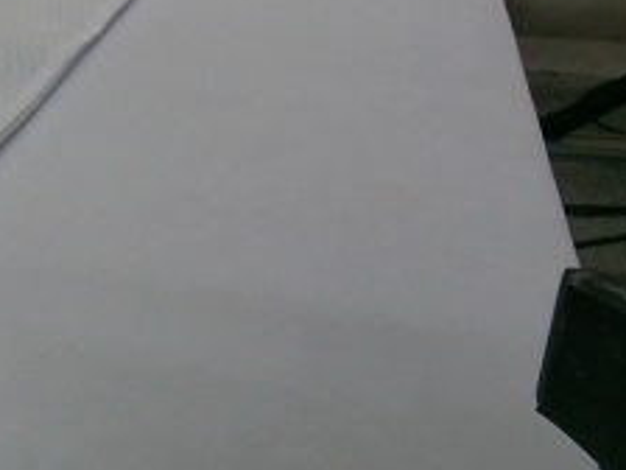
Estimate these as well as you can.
What is the distance between the surface at (188, 295) and the surface at (160, 283), measured point to point in cm? Reply in plain English. The distance separating the surface at (188, 295) and the surface at (160, 283) is roughly 1 centimeter.
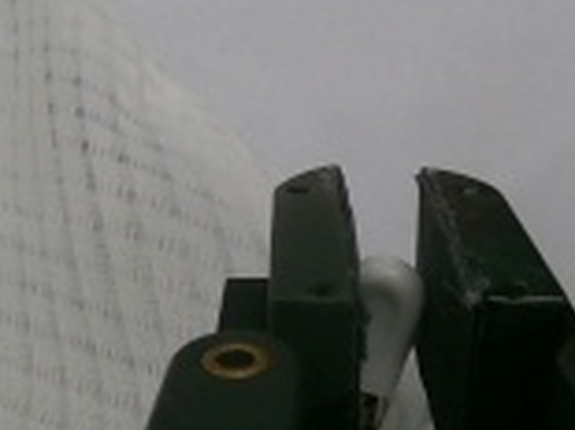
What is the distance between the surface at (272, 31) and the surface at (554, 320), measured point to point in cm? Reply in plain English. The distance separating the surface at (272, 31) and the surface at (554, 320) is roughly 15 centimeters.
